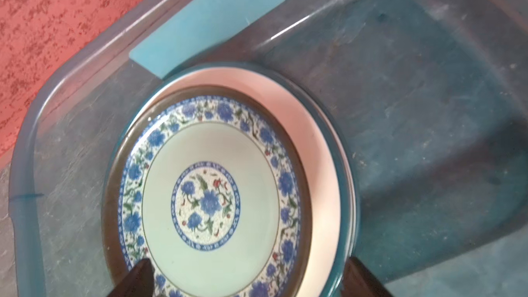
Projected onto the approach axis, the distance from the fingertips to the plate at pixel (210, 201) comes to 7 centimetres.
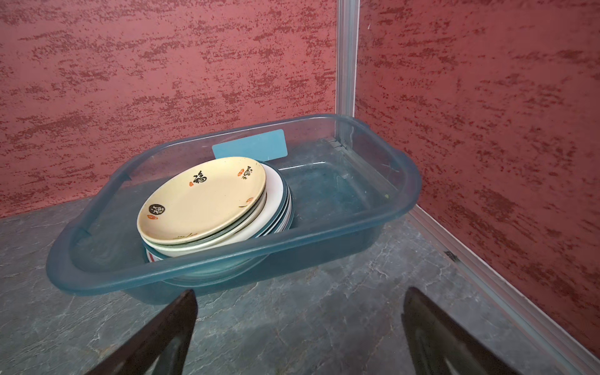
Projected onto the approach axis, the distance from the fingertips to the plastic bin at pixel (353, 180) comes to 25 centimetres.
